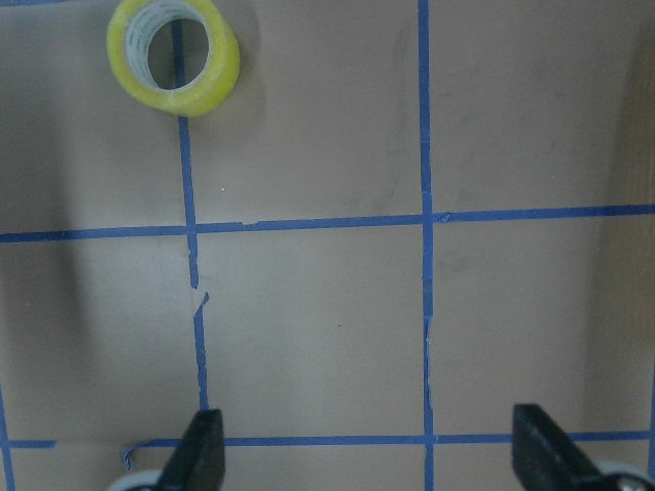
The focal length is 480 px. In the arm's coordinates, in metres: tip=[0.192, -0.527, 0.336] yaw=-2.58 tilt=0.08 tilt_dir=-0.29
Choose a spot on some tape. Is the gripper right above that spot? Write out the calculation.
Tape: pixel (137, 19)
Going straight down, the gripper lands at: (360, 287)
Offset right in the picture: about -0.198 m
Offset up in the picture: about 0.254 m
Picture right, in the arm's axes = (cos(yaw), sin(yaw)) = (cos(-2.58), sin(-2.58)) = (-0.846, -0.533)
Picture up, in the arm's axes = (-sin(yaw), cos(yaw)) = (0.533, -0.846)
Move = offset right * picture right + offset up * picture up = -0.198 * (-0.846, -0.533) + 0.254 * (0.533, -0.846) = (0.303, -0.109) m
Target = tip + move = (0.192, -0.527) + (0.303, -0.109) = (0.495, -0.636) m
Length of the move = sqrt(0.303^2 + (-0.109)^2) = 0.322 m
Lined up (within 0.02 m)? 0.322 >= 0.02, so no
